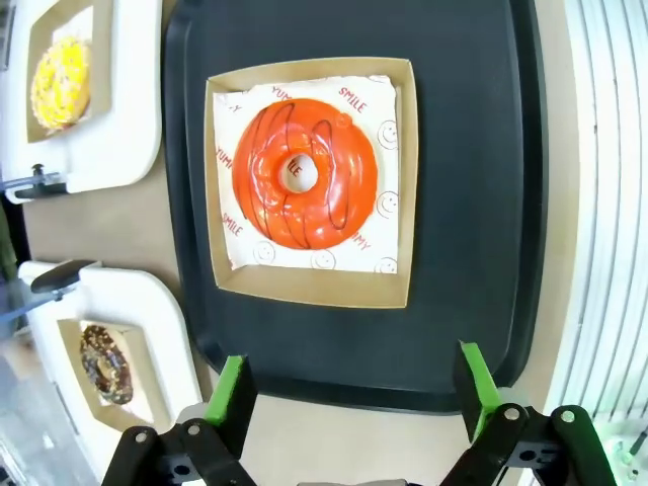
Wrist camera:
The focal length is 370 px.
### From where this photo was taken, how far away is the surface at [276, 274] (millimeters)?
254

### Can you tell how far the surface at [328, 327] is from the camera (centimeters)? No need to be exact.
27

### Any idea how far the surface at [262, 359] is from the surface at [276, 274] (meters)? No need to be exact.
0.09

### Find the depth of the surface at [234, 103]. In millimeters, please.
229

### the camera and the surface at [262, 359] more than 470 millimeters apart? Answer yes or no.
no

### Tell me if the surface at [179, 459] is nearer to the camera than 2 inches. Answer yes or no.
no

